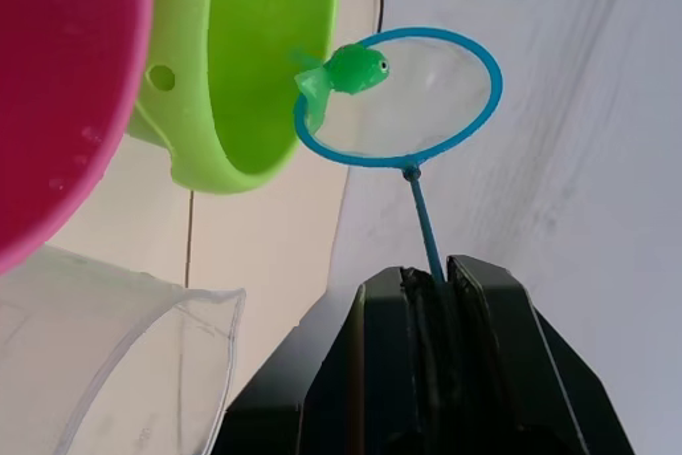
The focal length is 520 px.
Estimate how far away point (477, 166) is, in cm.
65.7
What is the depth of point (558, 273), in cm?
67.3
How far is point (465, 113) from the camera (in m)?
0.176
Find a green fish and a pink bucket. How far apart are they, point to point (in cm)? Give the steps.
Green fish: pixel (355, 66), depth ≈ 18.6 cm
Pink bucket: pixel (47, 166), depth ≈ 12.3 cm
Difference across the image ≈ 8.8 cm
Depth difference = 18.6 - 12.3 = 6.3 cm
Total distance = sqrt(difference across the image^2 + depth difference^2) = sqrt(8.8^2 + 6.3^2) = 10.8 cm
